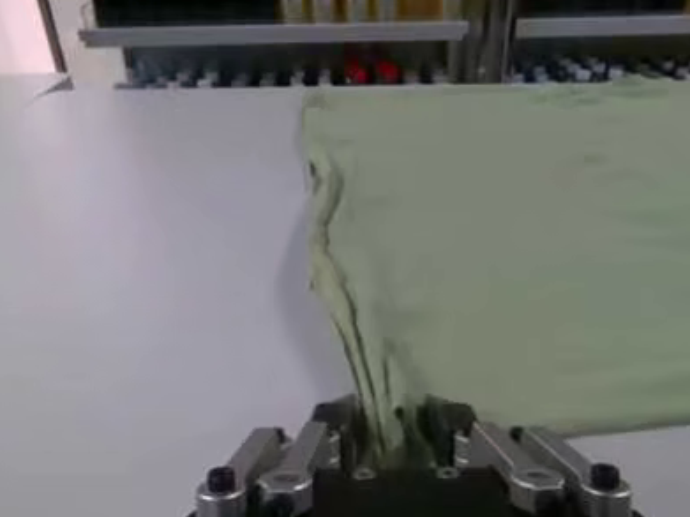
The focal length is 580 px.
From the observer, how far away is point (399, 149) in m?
0.469

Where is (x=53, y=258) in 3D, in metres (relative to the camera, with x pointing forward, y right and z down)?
(0.350, -0.173, 0.000)

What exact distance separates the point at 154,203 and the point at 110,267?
0.263 feet

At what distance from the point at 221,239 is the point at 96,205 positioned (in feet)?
0.345

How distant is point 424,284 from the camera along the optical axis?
314 mm

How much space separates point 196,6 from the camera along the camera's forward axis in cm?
133.4

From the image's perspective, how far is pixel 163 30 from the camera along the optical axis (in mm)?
1308

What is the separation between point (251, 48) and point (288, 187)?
1283mm

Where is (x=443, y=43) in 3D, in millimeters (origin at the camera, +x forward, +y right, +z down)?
(1553, 266, -575)

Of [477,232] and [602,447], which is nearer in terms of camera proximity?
[602,447]

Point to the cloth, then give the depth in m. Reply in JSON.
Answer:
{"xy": [623, 224], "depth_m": 0.367}

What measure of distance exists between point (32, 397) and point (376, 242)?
195 mm

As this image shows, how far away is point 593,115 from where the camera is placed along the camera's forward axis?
525 mm

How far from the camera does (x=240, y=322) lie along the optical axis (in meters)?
0.298

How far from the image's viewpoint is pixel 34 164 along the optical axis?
46.8 cm

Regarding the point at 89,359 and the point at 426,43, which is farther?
the point at 426,43

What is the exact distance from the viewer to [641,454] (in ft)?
0.736

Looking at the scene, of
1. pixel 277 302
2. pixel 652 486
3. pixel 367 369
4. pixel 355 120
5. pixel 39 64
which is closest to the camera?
pixel 652 486
